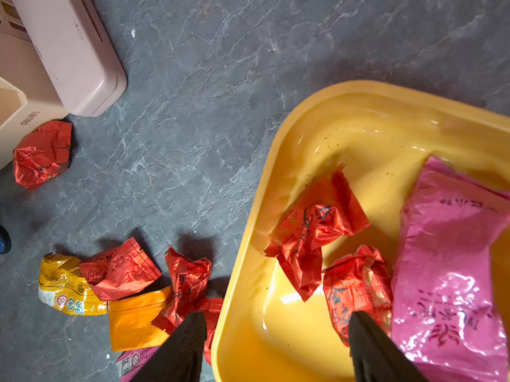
Only counting the approach direction, the pink packet located at (449,335) is forward of the fingertip plane by 2.1 centimeters.
The sideways correction needed to align the end effector with the orange bag located at (132,312) is 16.5 centimeters to the left.
To be in line with the pink packet located at (449,335), the fingertips should slide 9.8 centimeters to the right.
Aiming the end effector at the shallow mustard-yellow plastic storage box located at (374,126) requires, in the camera image, a move up.
Along the gripper's pointing direction, the red tea bag located at (324,216) lies ahead of the fingertips by 7.2 centimeters.
